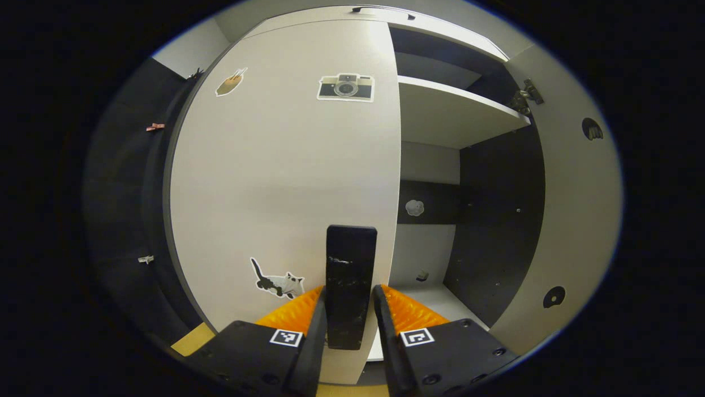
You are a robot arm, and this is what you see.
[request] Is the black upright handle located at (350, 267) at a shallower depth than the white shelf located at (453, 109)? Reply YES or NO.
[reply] YES.
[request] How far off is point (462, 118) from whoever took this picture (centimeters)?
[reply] Around 24.1 centimeters.
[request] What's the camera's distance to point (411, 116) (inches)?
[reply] Around 10.9 inches.
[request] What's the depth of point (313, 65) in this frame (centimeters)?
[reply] Its depth is about 13.9 centimeters.
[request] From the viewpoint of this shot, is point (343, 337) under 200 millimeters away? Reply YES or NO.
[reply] YES.
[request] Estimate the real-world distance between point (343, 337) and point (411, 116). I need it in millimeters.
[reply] Best guess: 360 millimeters.
